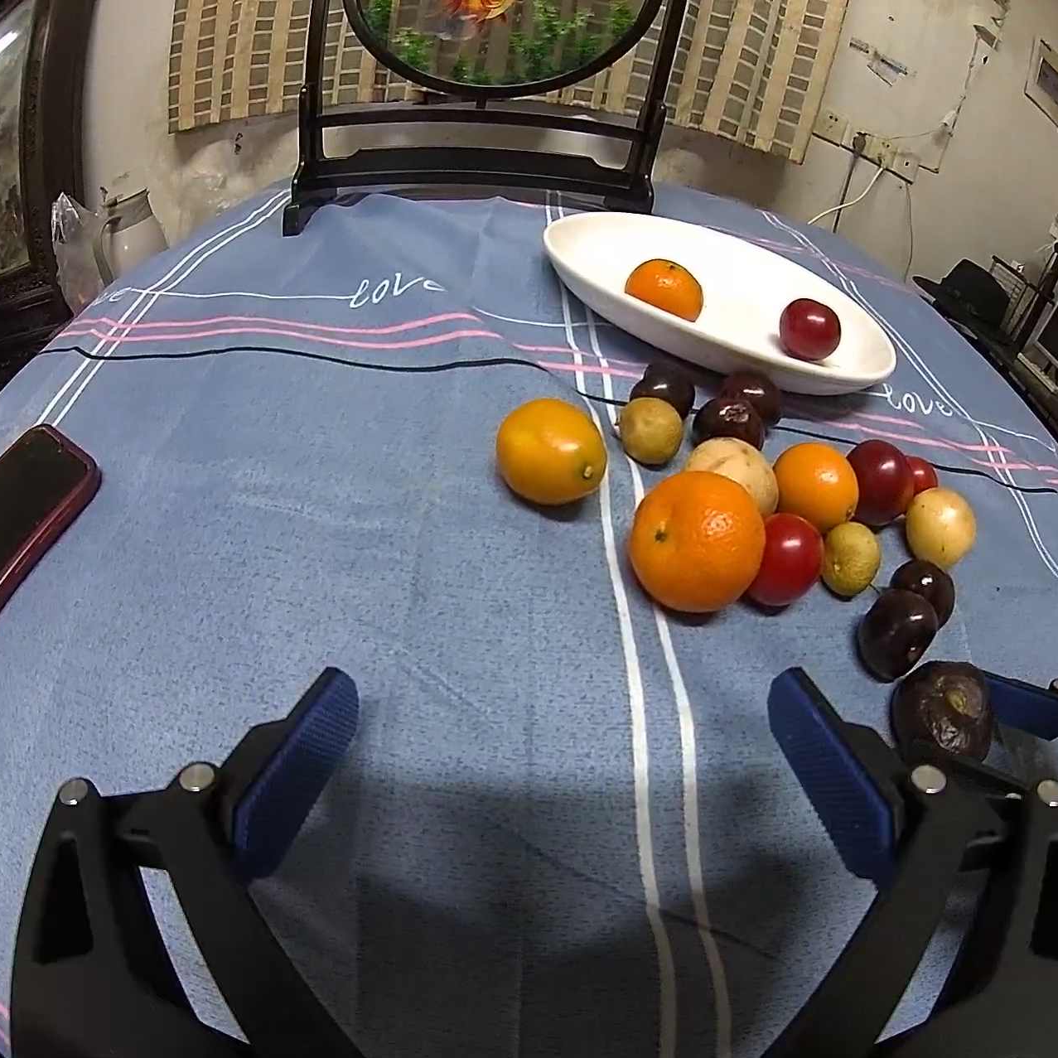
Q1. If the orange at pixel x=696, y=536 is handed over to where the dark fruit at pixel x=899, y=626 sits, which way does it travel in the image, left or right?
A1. right

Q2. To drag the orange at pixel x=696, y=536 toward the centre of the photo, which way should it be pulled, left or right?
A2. left

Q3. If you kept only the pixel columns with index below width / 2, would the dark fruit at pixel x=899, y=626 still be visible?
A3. no

